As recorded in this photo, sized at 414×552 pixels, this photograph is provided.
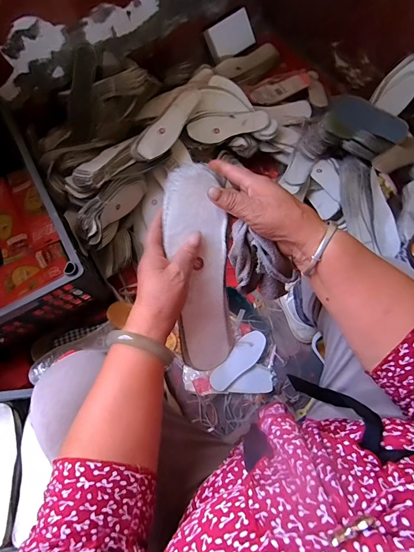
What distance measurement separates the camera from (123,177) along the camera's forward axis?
797 millimetres

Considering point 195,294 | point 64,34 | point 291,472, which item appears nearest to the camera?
point 291,472

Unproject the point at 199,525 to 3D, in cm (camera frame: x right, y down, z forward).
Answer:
(-0.6, 19.0, 24.2)

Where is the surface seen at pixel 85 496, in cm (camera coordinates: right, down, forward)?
(-10.1, 18.4, 26.5)

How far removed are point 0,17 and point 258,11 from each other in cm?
85.1

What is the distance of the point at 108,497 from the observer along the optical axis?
26.9 centimetres

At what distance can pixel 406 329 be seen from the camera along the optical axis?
0.305 metres

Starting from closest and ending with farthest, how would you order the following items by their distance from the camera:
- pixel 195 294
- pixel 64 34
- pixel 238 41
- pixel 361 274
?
1. pixel 361 274
2. pixel 195 294
3. pixel 64 34
4. pixel 238 41

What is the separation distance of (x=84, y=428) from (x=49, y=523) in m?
0.072

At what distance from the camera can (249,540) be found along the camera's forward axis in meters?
0.210

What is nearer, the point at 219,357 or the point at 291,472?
the point at 291,472

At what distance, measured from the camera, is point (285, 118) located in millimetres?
912

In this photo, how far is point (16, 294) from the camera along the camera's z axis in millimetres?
800

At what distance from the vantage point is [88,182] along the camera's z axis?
721 mm

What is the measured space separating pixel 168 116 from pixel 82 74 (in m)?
0.251

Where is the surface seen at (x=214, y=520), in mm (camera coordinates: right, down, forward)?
(6, 182, 237)

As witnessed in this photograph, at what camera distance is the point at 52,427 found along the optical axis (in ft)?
1.113

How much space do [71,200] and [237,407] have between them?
24.81 inches

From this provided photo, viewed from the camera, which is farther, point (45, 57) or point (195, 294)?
point (45, 57)

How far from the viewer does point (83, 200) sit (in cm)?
75.3

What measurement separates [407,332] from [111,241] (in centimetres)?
70.9

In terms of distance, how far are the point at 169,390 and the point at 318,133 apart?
741 millimetres

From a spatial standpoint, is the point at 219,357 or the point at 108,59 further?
the point at 108,59
